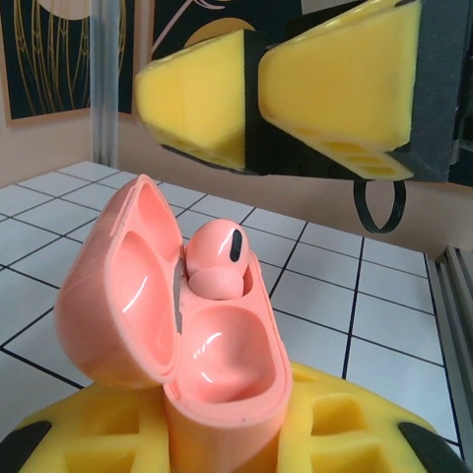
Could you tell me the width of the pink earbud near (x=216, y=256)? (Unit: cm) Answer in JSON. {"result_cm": 1.4}
